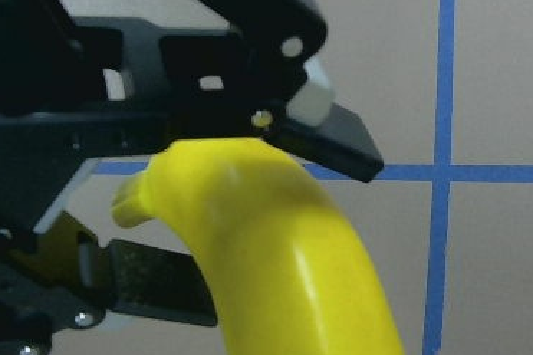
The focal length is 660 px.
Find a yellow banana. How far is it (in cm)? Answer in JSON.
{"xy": [315, 351], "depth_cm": 14.1}
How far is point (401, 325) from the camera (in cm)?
37.4
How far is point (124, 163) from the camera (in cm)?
49.0
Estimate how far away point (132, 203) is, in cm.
22.9
